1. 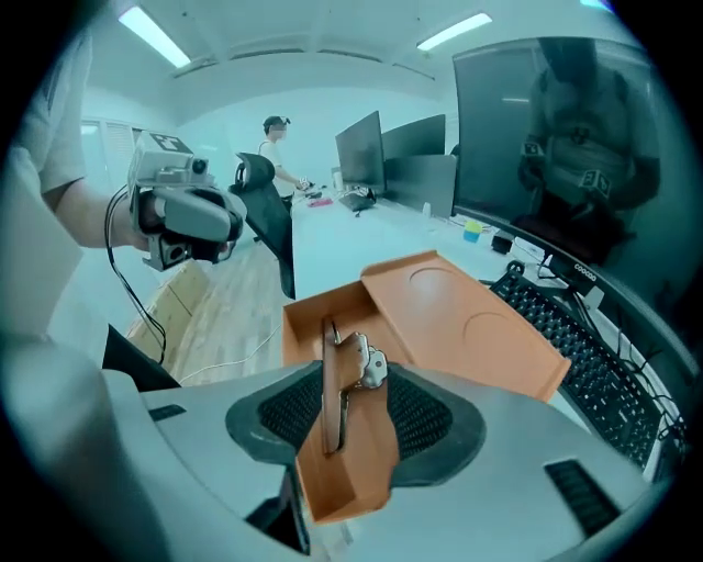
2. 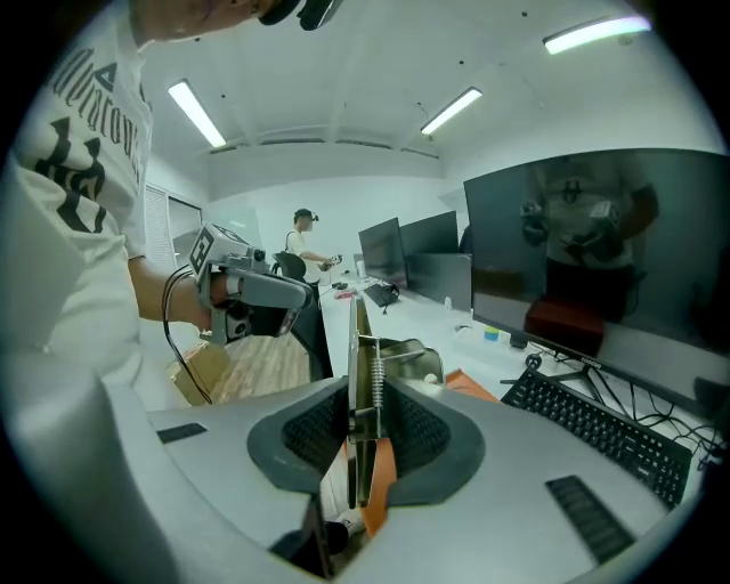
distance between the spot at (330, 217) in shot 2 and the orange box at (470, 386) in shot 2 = 333.3 cm
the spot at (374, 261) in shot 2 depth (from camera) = 125.0 cm
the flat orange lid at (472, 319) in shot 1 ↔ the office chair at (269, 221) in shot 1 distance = 84.6 cm
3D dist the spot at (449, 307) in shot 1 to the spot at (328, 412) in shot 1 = 17.9 cm
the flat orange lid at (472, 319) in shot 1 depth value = 15.9 cm
